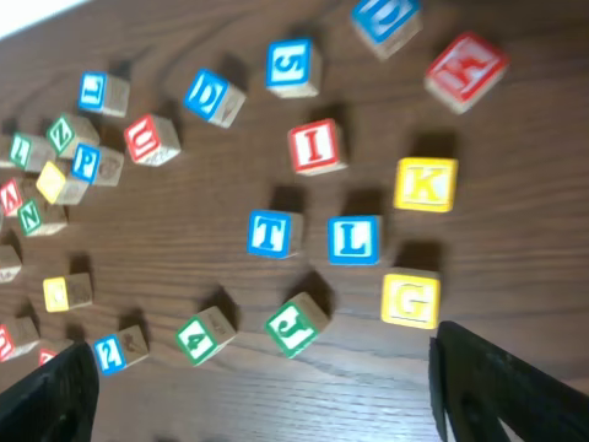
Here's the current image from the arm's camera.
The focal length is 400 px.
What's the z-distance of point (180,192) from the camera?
Approximately 33.5 cm.
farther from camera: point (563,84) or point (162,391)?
Point (162,391).
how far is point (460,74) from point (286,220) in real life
Approximately 13.4 cm.
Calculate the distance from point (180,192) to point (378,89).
Approximately 17.7 cm.
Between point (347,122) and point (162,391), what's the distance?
Approximately 27.9 cm.
